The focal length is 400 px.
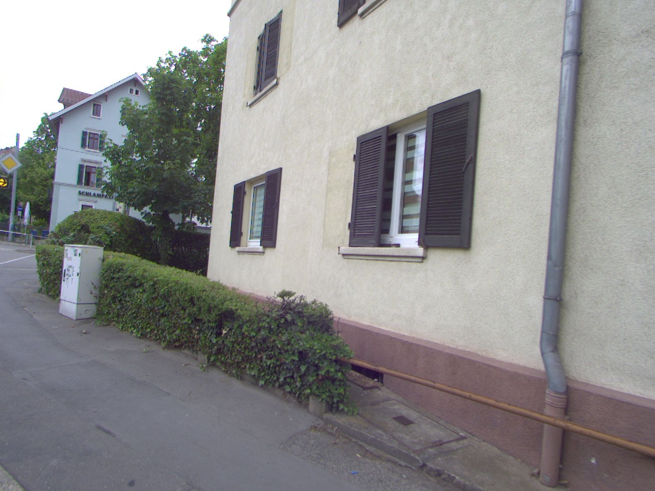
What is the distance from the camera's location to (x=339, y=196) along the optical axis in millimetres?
5252

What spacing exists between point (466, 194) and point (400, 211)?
1132mm

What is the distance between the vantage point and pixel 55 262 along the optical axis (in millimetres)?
6584

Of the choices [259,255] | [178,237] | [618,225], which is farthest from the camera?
[178,237]

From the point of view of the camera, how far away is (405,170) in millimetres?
4524

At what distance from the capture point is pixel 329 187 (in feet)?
18.0

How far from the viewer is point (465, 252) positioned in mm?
3560

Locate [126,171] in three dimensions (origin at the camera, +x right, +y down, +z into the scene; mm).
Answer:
(-5563, -1972, 10905)

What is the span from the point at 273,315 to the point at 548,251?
4.34 meters

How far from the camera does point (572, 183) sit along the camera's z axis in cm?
278

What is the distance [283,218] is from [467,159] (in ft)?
12.1

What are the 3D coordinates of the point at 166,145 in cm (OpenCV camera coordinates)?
(-430, -255, 1060)

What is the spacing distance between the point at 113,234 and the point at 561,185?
879 centimetres

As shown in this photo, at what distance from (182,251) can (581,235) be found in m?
11.6

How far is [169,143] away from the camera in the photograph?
10.6 m

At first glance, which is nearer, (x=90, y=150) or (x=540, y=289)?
(x=540, y=289)

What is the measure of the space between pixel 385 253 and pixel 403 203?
2.04ft

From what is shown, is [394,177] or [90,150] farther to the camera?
[90,150]

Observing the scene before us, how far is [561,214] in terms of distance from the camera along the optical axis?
2773mm

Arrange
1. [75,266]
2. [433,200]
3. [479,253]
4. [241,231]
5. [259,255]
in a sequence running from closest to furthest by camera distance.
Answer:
[479,253] < [433,200] < [75,266] < [259,255] < [241,231]

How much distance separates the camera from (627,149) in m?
2.62

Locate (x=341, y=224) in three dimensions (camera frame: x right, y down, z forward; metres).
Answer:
(0.17, -0.26, 5.16)

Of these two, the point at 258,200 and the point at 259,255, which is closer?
the point at 259,255
